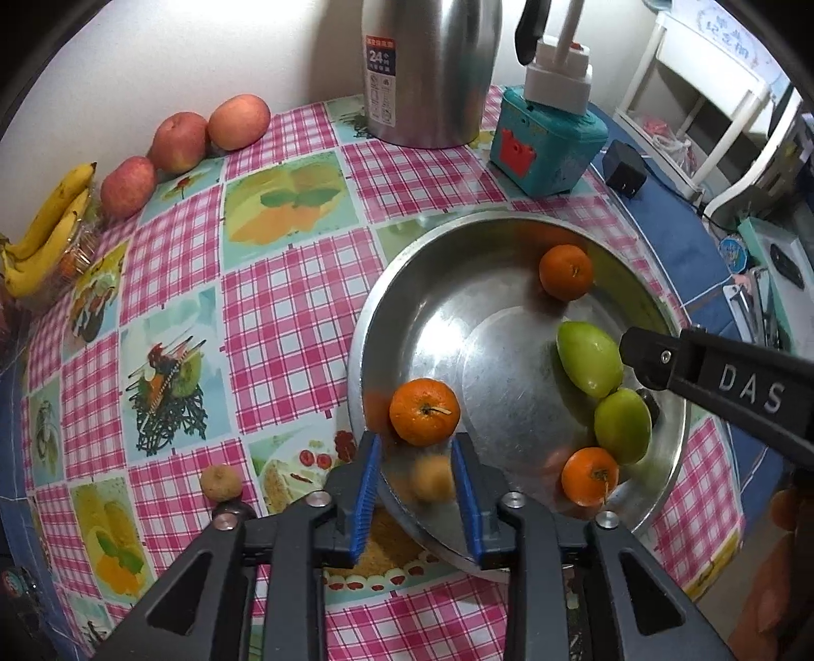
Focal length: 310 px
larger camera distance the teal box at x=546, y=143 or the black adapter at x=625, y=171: black adapter
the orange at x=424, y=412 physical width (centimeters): 3.6
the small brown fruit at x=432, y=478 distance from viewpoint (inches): 6.4
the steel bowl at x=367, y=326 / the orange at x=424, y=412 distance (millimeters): 54
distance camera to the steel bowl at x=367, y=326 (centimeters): 16.3
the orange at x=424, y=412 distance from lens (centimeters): 15.5
